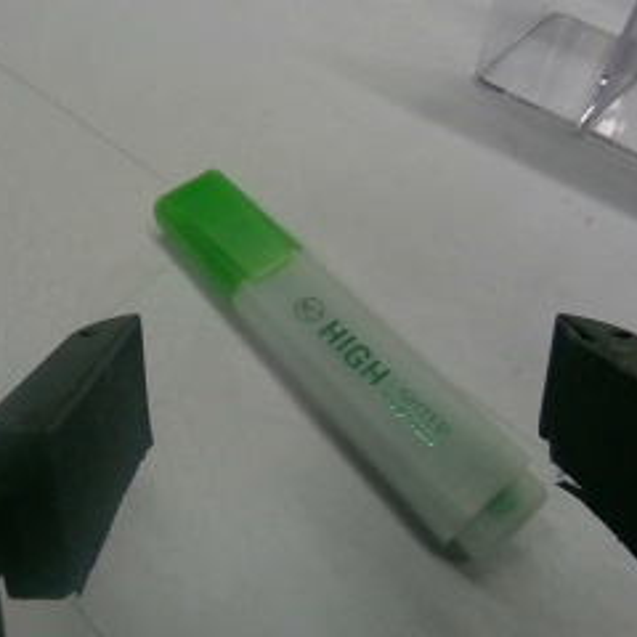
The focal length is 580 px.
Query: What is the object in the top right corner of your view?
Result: A clear plastic container
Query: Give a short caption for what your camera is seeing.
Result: Green highlighter between two dark gripper fingers
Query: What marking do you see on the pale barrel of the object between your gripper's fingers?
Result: It has a small circular logo and the words "HIGH LIGHTER" printed in green.
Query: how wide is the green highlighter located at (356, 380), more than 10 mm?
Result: yes
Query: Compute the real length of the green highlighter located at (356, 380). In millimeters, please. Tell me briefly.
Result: It comes to about 120 mm.
